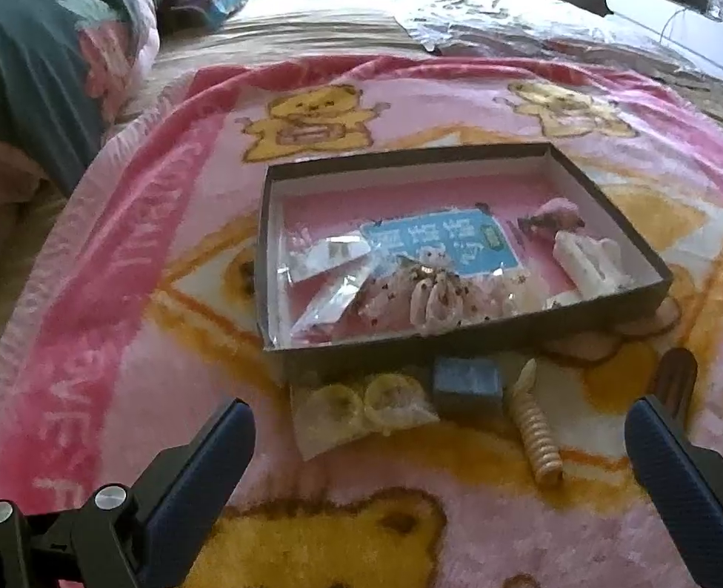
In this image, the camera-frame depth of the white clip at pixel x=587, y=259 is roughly 322 millimetres.
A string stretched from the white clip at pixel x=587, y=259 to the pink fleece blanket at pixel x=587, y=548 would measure 217 millimetres.
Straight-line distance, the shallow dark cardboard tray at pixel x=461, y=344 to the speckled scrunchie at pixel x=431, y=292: 37 millimetres.
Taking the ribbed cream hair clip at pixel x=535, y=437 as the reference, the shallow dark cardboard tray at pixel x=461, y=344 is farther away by 40 millimetres.
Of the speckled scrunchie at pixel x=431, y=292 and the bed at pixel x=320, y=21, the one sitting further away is the bed.
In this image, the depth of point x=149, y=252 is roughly 406 millimetres.
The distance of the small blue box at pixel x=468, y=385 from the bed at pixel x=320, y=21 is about 1084 millimetres.
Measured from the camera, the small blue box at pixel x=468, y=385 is 256 millimetres away.
